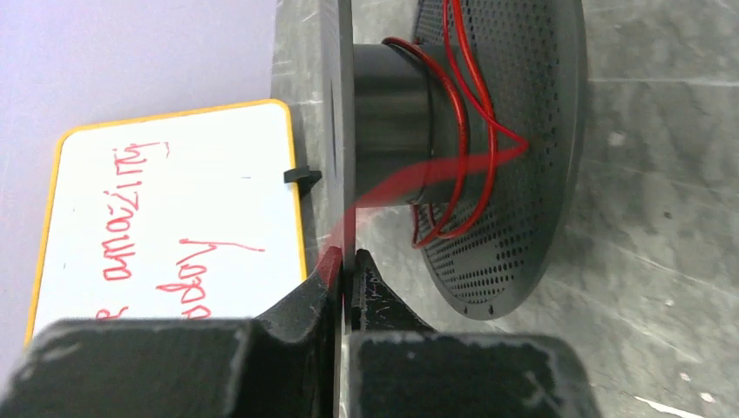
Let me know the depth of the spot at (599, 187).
18.2 centimeters
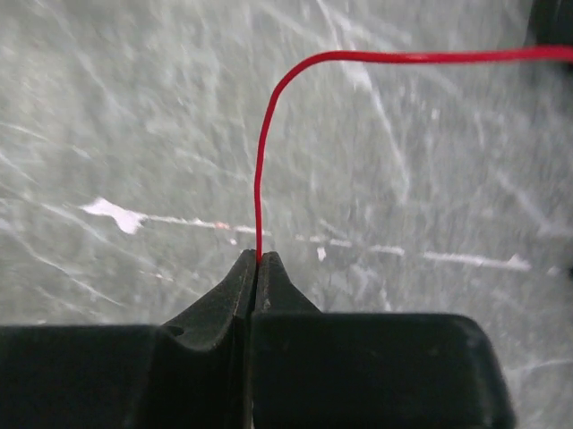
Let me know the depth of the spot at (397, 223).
27.9 centimeters
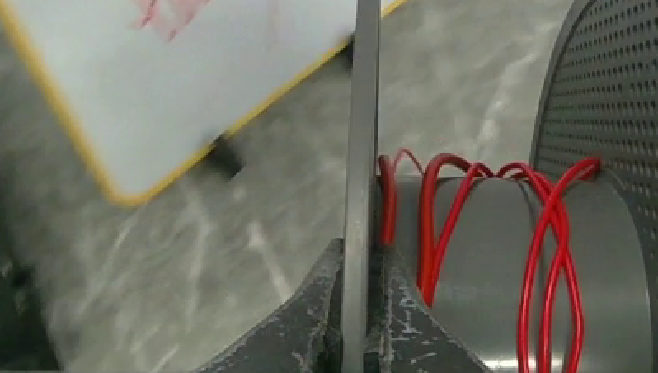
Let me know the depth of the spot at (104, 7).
43.1 centimeters
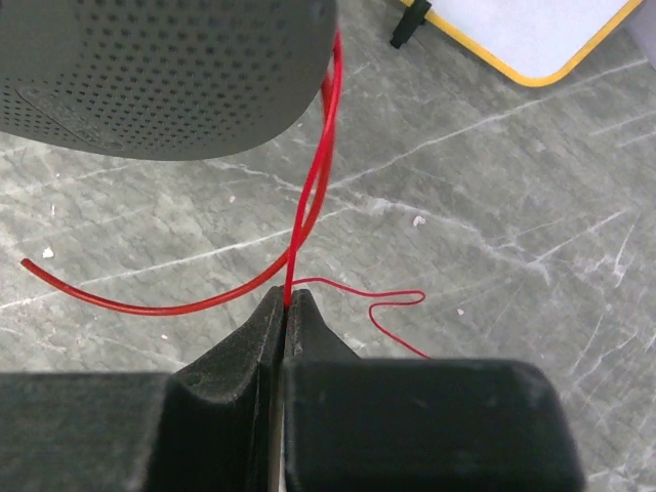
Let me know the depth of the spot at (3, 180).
29.4 centimeters
